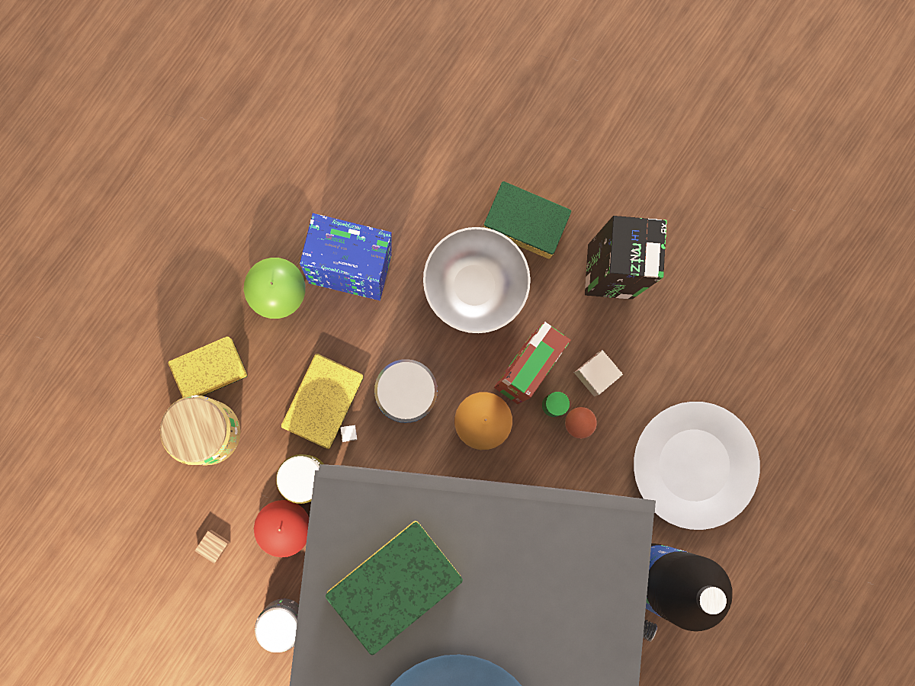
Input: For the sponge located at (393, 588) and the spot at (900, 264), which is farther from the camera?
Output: Farther: the spot at (900, 264)
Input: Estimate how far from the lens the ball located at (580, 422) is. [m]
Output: Roughly 1.64 meters from the viewpoint.
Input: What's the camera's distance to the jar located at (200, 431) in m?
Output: I'd estimate 1.53 meters.
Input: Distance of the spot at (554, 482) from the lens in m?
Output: The spot at (554, 482) sits about 1.68 meters away.
